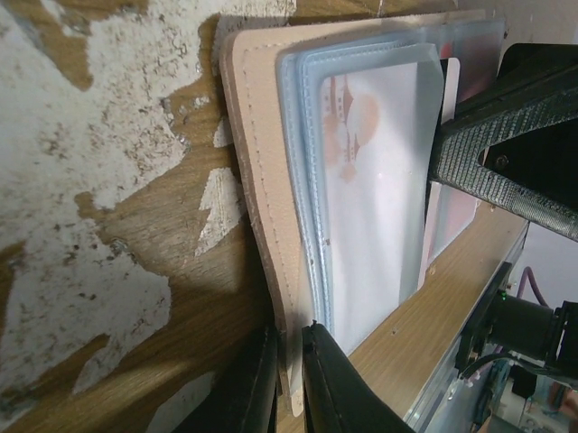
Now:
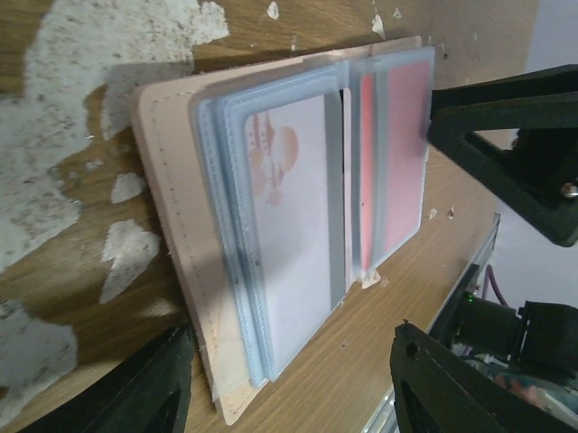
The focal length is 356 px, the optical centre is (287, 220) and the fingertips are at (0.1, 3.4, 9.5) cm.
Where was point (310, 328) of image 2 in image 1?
[373, 321]
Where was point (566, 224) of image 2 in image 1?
out of view
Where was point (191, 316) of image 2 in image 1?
[272, 294]
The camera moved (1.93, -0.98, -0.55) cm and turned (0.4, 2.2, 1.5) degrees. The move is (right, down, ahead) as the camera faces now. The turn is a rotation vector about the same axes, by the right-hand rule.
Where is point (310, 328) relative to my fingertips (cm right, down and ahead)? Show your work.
In image 1: (373, 321)
Lens distortion: small
With the camera's turn undone = (373, 321) rotated by (-0.4, -2.2, -1.5) degrees = (361, 321)
Parallax in x = 361 - 310 = 51 px
Pixels from centre = 361 - 287 = 74 px
Depth = (focal length · move right - pixels from centre · move ahead) / parallax = (356 · 1.93 - 74 · (-0.55)) / 51 = (687.08 - (-40.7)) / 51 = 727.78 / 51 = 14.3 cm
Right of the camera = (x - centre x) · depth / focal length = (310 - 287) · 14.3 / 356 = 0.9 cm
Down from the camera = (y - centre y) · depth / focal length = (328 - 220) · 14.3 / 356 = 4.3 cm
Offset = (right, down, depth) - fingertips = (0.9, 4.3, 14.3) - (0.1, 3.4, 9.5) = (0.8, 0.9, 4.8) cm
Is that point where the fingertips would close? no
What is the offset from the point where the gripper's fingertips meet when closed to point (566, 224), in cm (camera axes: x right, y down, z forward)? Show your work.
In image 1: out of view, so can't triangulate
Estimated depth ≈ 14.9 cm
Right of the camera ≈ 11.9 cm
Down from the camera ≈ 0.2 cm
Offset = (right, down, depth) - fingertips = (11.9, 0.2, 14.9) - (0.1, 3.4, 9.5) = (11.8, -3.2, 5.4) cm
Is that point where the fingertips would close? no
